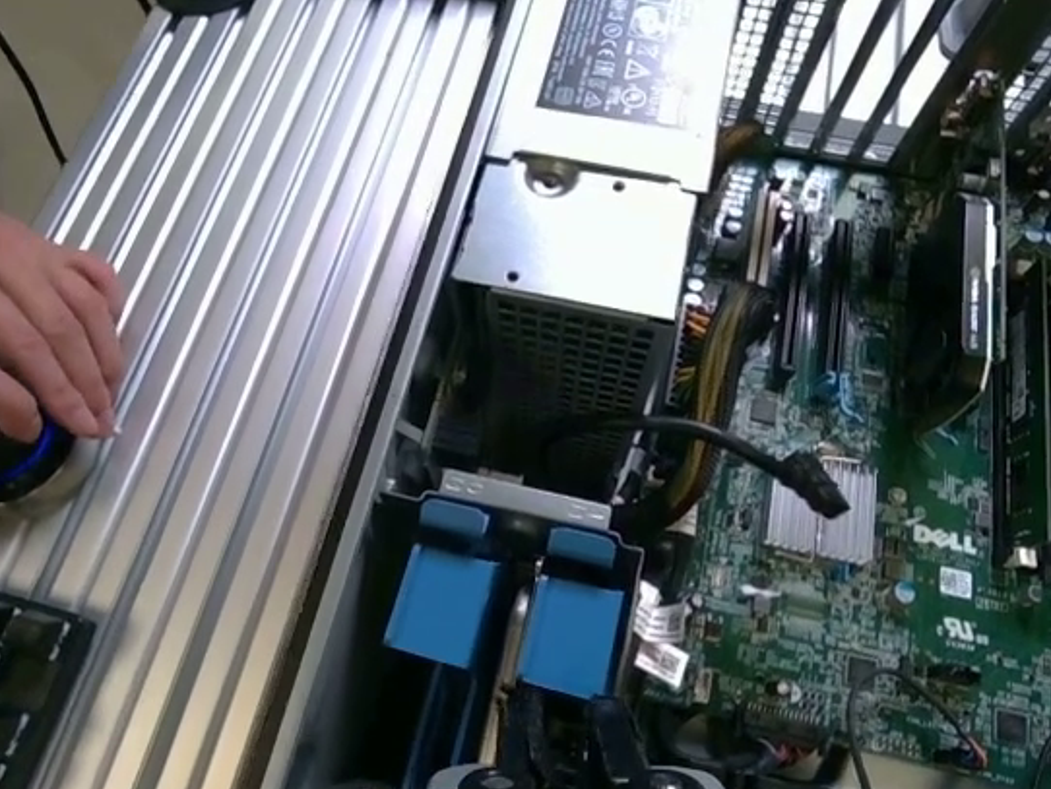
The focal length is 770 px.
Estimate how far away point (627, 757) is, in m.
0.111
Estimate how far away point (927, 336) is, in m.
0.319
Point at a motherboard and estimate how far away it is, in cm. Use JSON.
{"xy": [927, 582], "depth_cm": 32.2}
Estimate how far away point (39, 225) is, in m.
0.427
